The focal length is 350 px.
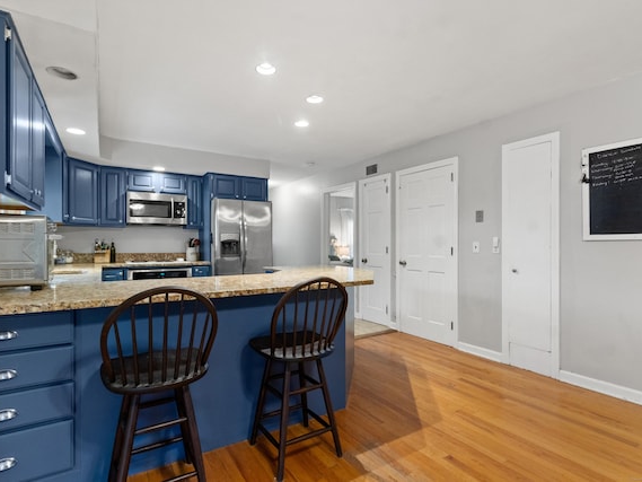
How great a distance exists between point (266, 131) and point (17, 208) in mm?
2364

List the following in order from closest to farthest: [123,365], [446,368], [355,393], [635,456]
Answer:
1. [123,365]
2. [635,456]
3. [355,393]
4. [446,368]

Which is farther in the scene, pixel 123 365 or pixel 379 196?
pixel 379 196

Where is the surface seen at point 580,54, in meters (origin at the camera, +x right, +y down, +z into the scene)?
(1.75, -1.26, 2.42)

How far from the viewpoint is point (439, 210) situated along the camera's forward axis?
4.15m

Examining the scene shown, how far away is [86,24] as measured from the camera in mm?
1663

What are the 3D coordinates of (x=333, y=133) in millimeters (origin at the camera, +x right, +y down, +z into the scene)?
(137, -1227, 3990)

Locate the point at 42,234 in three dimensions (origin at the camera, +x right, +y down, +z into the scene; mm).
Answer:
(-1499, -37, 1818)

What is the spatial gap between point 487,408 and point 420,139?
296 cm

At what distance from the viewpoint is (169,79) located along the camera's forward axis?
264 centimetres

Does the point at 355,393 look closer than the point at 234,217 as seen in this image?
Yes

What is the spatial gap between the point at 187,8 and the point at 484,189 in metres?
3.12

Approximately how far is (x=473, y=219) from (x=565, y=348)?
1.44 m

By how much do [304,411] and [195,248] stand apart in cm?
371

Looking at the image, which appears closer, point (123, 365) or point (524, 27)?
point (123, 365)

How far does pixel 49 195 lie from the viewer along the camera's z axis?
148 inches

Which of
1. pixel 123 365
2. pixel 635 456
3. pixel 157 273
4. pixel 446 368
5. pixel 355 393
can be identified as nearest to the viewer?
pixel 123 365

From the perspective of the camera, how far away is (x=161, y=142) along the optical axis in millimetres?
4334

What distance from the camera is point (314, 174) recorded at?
6288 millimetres

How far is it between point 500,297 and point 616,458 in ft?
5.53

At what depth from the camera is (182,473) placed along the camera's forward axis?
5.85 ft

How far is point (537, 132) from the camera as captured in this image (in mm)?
3251

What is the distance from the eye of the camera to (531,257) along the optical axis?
129 inches
